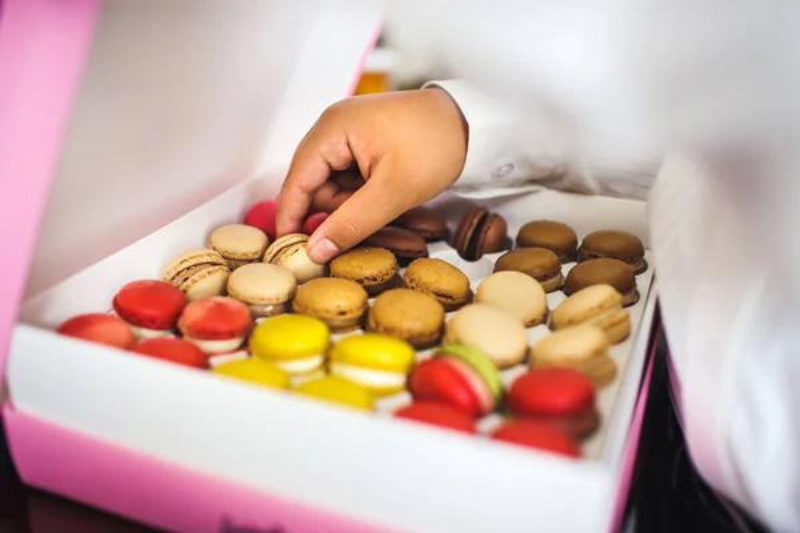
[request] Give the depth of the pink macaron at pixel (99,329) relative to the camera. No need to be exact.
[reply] ~64 cm
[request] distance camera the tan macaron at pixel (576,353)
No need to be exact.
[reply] ~63 cm
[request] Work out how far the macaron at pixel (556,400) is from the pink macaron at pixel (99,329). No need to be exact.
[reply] ~25 cm
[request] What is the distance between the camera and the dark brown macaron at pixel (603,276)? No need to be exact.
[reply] ~73 cm
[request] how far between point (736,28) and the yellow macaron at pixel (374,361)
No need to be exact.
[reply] ~26 cm
